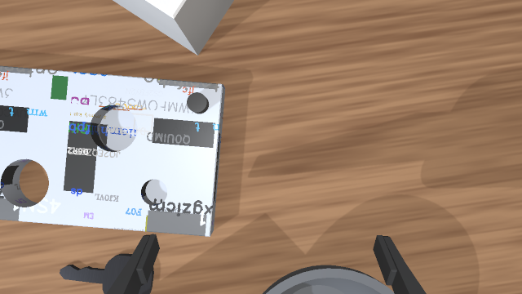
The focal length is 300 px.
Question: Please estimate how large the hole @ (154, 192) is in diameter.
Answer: 14 millimeters.

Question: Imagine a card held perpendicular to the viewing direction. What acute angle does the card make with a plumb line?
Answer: 89 degrees.

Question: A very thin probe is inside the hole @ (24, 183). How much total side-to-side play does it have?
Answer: 25 millimeters.

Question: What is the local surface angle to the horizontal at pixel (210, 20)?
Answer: 90 degrees.

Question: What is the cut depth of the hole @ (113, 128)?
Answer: 9 millimeters.

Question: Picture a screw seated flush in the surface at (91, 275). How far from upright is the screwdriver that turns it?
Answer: 0 degrees.

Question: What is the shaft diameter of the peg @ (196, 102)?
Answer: 10 millimeters.

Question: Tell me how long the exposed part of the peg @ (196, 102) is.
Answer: 7 millimeters.

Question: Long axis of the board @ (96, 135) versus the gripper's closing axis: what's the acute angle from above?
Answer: 5 degrees.

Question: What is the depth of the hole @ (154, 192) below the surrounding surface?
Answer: 6 millimeters.

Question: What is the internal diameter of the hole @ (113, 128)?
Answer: 25 millimeters.

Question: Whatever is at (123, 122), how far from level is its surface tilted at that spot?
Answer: 0 degrees.

